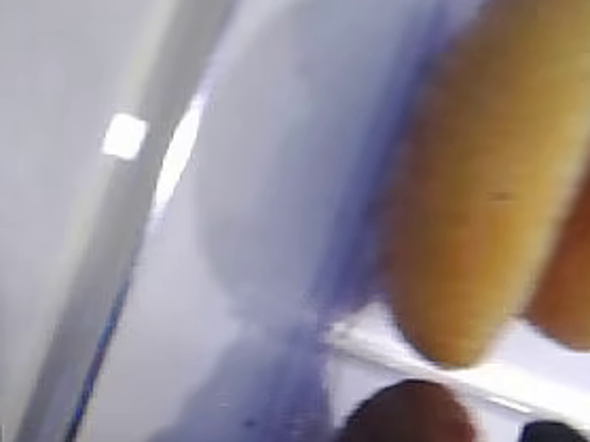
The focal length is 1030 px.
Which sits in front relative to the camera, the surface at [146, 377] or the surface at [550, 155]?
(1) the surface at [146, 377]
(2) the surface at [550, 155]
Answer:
(2) the surface at [550, 155]
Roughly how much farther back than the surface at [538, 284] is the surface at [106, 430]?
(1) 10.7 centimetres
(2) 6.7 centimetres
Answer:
(2) 6.7 centimetres
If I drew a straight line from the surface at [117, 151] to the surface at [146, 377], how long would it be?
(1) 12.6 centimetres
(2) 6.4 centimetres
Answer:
(2) 6.4 centimetres
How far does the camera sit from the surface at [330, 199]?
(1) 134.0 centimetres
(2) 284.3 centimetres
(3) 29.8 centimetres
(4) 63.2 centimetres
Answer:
(3) 29.8 centimetres
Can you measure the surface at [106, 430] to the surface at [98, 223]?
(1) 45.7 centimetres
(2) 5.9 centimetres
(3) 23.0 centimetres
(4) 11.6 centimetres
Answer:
(2) 5.9 centimetres
